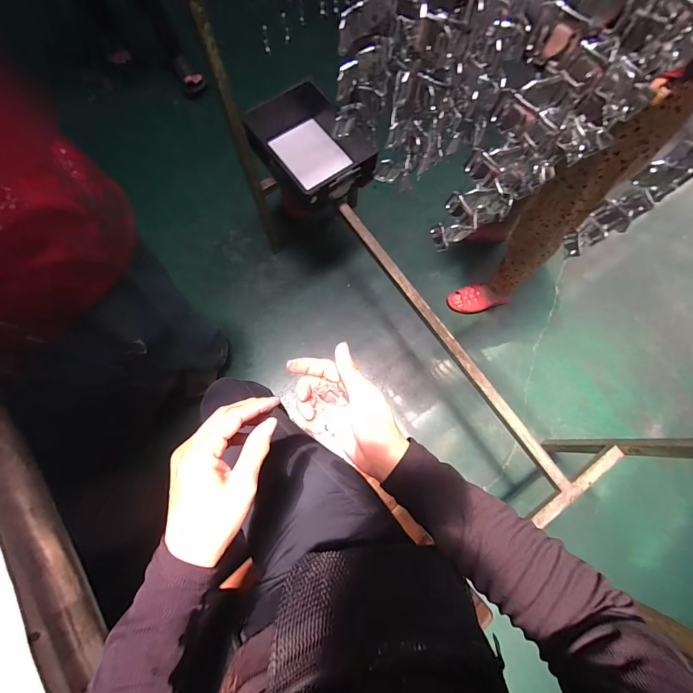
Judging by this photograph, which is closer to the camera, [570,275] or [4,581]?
[4,581]

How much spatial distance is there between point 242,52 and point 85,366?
31.52 inches

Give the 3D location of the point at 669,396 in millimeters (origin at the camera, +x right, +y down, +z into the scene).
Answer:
(1140, 178, 1192)

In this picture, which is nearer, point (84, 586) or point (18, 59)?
point (84, 586)

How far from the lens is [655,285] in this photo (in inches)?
52.38

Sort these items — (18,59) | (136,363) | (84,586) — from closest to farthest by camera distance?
(84,586)
(136,363)
(18,59)

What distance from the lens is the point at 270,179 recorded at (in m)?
1.032

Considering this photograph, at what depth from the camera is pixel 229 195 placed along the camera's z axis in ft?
4.873

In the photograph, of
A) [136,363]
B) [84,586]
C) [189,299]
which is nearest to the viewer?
[84,586]

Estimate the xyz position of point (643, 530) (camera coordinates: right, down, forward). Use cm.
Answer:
(97.2, 60.3, 110.5)

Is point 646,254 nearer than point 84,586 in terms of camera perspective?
No

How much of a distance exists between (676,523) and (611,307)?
770 millimetres

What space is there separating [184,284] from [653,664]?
1.308m

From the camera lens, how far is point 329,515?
408mm

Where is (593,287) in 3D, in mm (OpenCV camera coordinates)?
(983, -233, 1347)

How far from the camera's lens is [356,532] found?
401 mm

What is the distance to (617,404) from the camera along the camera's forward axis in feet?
3.976

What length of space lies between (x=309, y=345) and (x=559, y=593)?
1.053 m

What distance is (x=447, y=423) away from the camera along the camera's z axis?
1.186 meters

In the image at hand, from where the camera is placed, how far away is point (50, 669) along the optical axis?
1.103 ft

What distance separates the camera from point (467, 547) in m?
0.285

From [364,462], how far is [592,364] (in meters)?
1.287

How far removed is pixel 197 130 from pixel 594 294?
1913 millimetres
